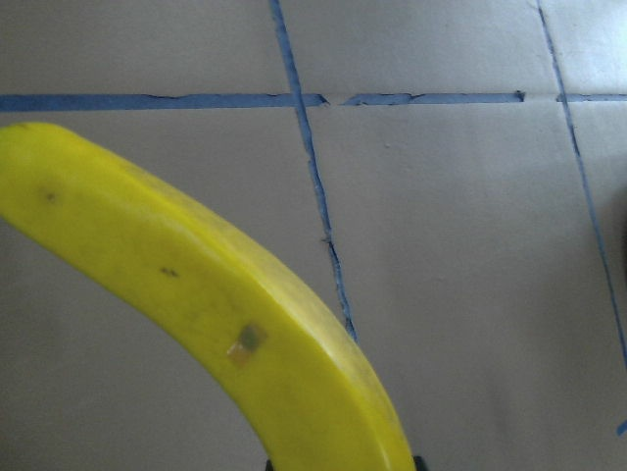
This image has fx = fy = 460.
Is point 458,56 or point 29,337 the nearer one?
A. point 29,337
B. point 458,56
A.
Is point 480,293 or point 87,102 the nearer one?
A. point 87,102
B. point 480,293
A.
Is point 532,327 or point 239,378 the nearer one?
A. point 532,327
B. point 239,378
B.
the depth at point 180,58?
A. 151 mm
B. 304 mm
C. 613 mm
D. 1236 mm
B.
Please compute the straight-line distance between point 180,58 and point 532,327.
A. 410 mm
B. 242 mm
A.
